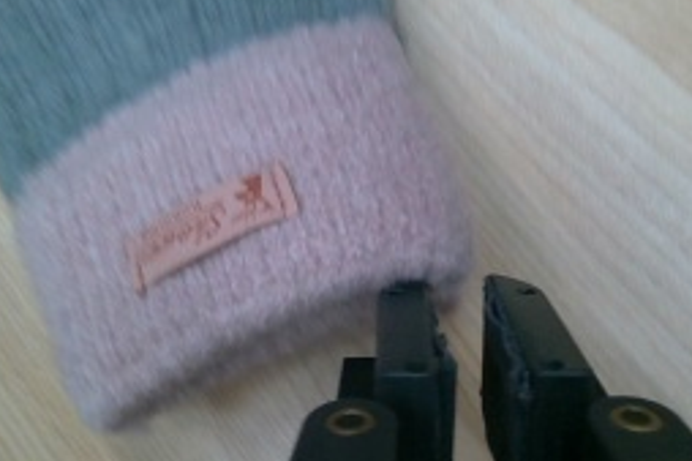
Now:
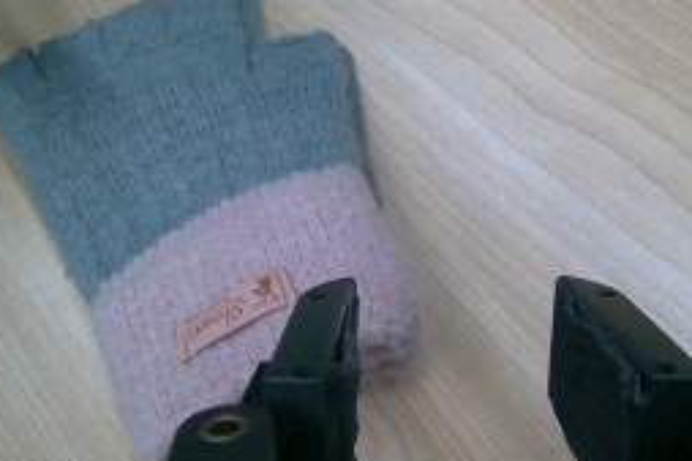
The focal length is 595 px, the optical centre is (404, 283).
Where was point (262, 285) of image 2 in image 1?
[249, 186]
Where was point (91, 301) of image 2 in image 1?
[13, 202]
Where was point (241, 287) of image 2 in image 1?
[218, 189]
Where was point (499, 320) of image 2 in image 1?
[564, 246]
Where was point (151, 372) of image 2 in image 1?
[92, 305]
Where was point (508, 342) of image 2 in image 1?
[573, 275]
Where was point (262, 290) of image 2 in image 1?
[249, 194]
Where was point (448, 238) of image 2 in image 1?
[499, 134]
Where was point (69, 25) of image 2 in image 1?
out of view
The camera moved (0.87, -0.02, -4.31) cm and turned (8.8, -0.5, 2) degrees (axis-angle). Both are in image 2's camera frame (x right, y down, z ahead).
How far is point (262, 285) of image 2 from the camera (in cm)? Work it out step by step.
In image 1: (249, 186)
Lens distortion: small
With the camera's turn undone = (249, 186) rotated by (-8.8, 0.5, -2) degrees = (255, 284)
Parallax in x = 255 − 262 = -7 px, too small to triangulate
Depth ≈ 15.1 cm
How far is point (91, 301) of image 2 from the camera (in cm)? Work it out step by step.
In image 1: (13, 202)
Lens distortion: small
With the camera's turn undone = (13, 202) rotated by (-8.8, 0.5, -2) degrees = (22, 307)
Parallax in x = 22 − 91 = -69 px
Pixels from centre = 22 − 404 = -382 px
Depth = (focal length × move right − pixels from centre × move ahead) / parallax = (595 × 0.87 − (-382) × (-4.31)) / (-69) = (517.65 − 1646.42) / (-69) = -1128.77 / (-69) = 16.4 cm
